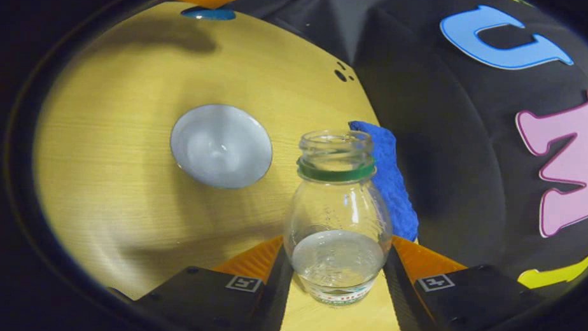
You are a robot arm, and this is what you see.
The depth gap between the spot at (198, 62) and the farther spot at (307, 16) is 0.240m.
The straight-line distance between the spot at (396, 282) and the spot at (198, 62) is 0.384m.
In camera coordinates, the spot at (273, 249) has a depth of 0.119m.
